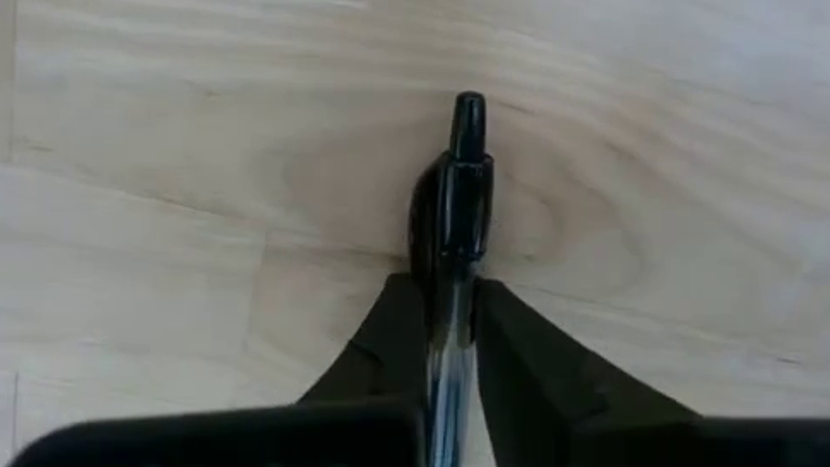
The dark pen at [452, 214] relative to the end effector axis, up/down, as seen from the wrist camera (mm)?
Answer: 19 mm up
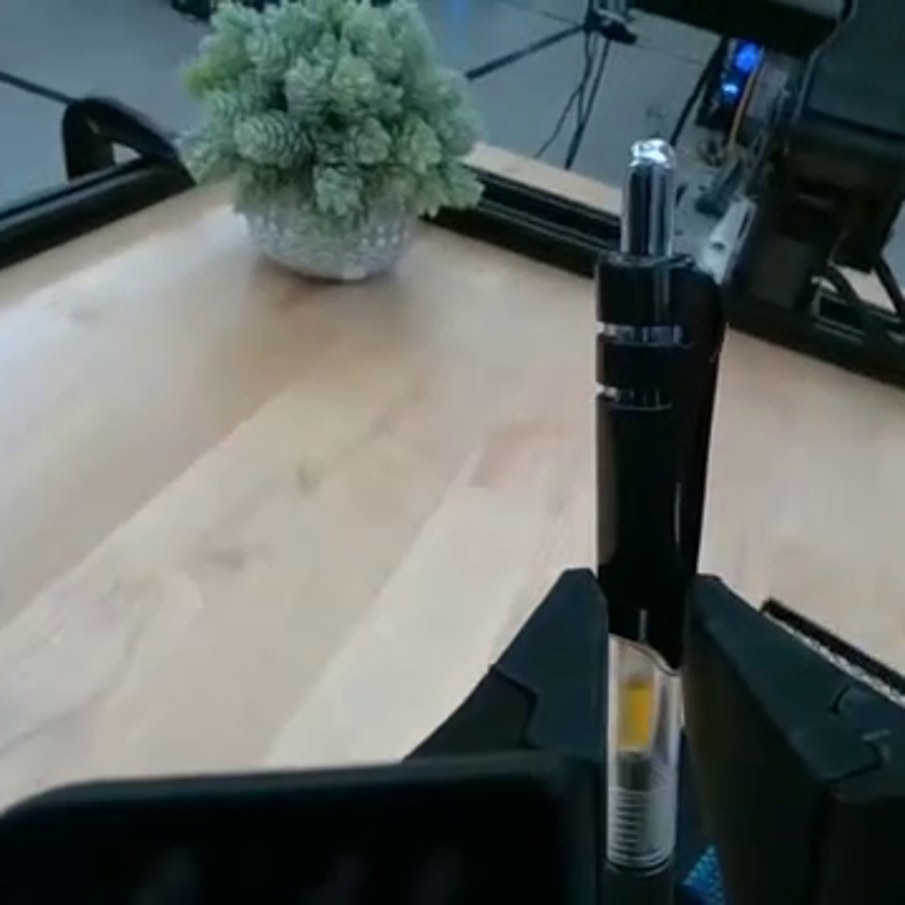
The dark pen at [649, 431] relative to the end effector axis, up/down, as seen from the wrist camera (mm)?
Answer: 27 mm up
